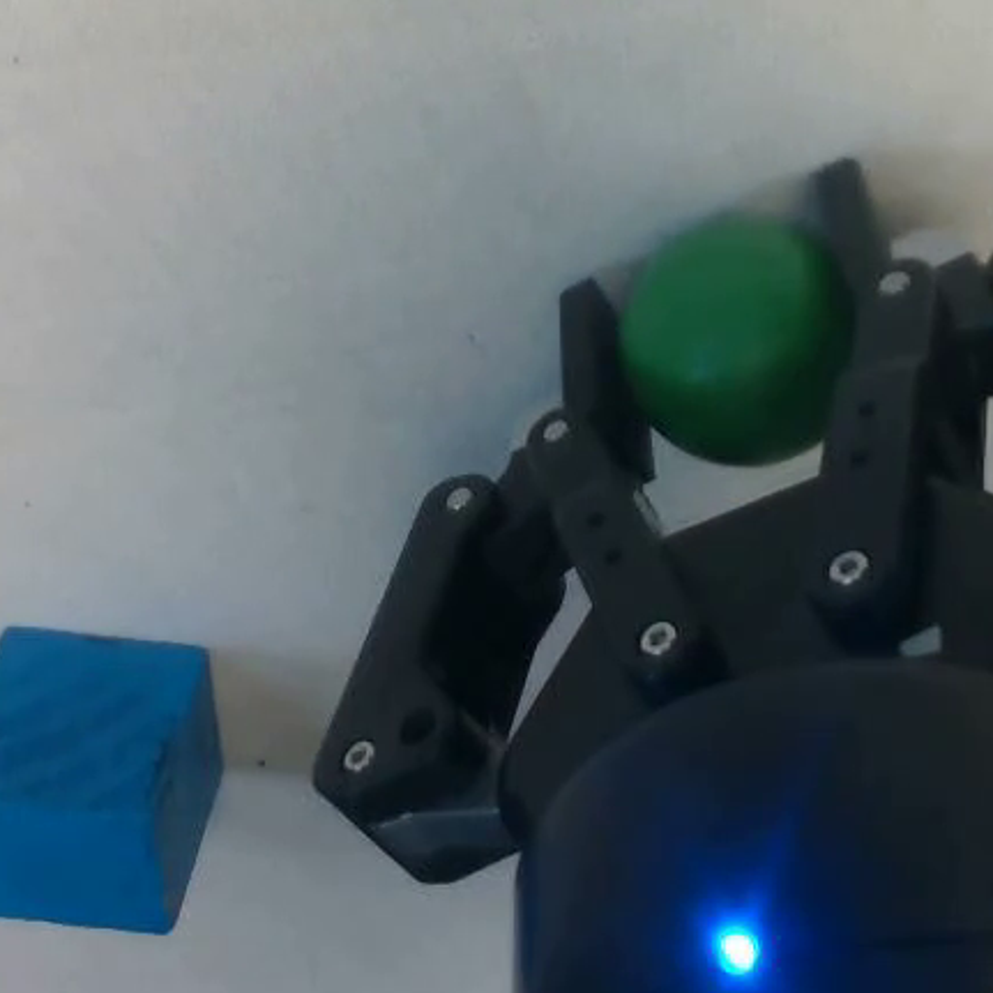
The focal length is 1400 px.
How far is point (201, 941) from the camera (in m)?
0.44
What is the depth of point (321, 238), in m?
0.26
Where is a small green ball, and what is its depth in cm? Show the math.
Location: (736, 323)
Edges: (697, 455), (771, 223)
Apparent span = √((771 − 697)² + (455 − 223)²) = 244 px
True span ≈ 4.1 cm
Depth = focal length × true span / apparent span = 1400 × 4.1 / 244 = 23.5 cm
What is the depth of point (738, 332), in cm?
22.8
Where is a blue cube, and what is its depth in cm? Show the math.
Location: (81, 768)
Edges: (61, 923), (93, 637)
Apparent span = √((93 − 61)² + (923 − 637)²) = 288 px
True span ≈ 6.8 cm
Depth = focal length × true span / apparent span = 1400 × 6.8 / 288 = 33.1 cm
